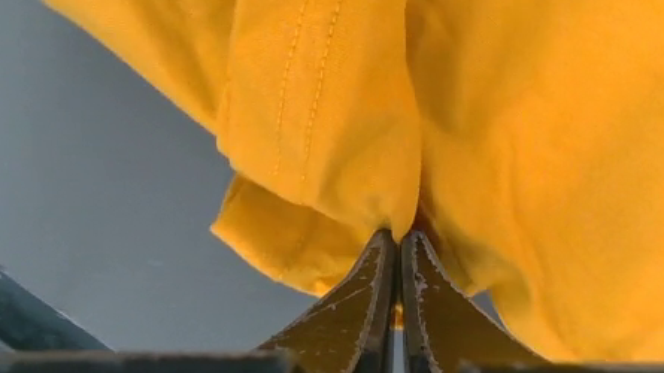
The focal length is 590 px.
1. Am I to the right of the cloth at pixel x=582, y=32, meaning I should slide left?
No
2. What's the approach distance from the fingertips to the cloth?
0.035 m
